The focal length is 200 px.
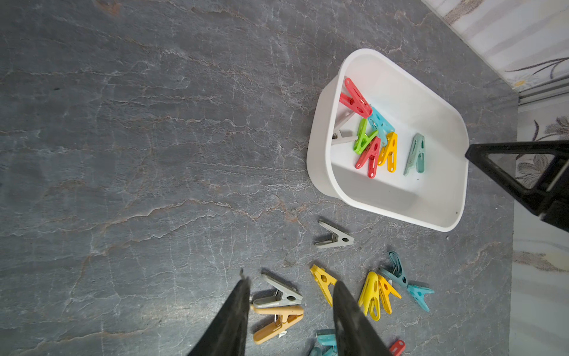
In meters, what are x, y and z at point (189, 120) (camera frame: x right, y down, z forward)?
(-0.098, -0.051, 0.195)

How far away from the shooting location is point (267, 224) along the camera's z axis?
0.224 metres

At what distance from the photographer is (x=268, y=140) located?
23.0 cm

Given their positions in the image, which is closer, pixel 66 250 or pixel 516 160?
pixel 66 250

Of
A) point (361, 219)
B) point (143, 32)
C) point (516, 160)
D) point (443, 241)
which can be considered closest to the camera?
point (143, 32)

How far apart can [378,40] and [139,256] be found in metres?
0.408

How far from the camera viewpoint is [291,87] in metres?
0.246

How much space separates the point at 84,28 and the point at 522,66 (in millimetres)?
861

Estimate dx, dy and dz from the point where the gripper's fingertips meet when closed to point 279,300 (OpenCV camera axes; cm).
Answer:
(-1.0, 7.7, 12.3)

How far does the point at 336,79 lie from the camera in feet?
0.665

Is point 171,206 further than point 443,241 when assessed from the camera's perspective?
No

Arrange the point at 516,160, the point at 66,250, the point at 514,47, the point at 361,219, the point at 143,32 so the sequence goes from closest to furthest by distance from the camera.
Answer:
the point at 66,250 < the point at 143,32 < the point at 361,219 < the point at 514,47 < the point at 516,160

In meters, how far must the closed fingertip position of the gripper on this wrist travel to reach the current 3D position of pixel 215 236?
0.129

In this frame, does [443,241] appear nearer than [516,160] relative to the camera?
Yes

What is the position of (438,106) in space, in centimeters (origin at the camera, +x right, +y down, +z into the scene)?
(20.9, -9.0, 27.6)

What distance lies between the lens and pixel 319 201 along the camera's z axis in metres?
0.255

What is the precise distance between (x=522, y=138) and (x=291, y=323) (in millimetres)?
817

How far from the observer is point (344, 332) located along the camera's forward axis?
0.064m

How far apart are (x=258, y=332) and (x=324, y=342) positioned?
84 millimetres

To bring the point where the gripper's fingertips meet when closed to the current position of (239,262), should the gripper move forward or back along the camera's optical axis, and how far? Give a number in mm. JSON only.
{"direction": "forward", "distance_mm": 115}

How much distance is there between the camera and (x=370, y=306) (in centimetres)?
27.9

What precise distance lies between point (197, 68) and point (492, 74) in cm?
65.8

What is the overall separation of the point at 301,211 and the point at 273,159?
6.9 cm

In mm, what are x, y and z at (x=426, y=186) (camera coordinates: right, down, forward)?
(221, 16, 320)

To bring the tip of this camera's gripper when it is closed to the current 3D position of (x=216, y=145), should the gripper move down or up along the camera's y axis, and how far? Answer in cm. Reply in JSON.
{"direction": "up", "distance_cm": 8.0}

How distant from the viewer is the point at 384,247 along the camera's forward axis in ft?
0.990

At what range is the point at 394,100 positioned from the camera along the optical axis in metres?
0.280
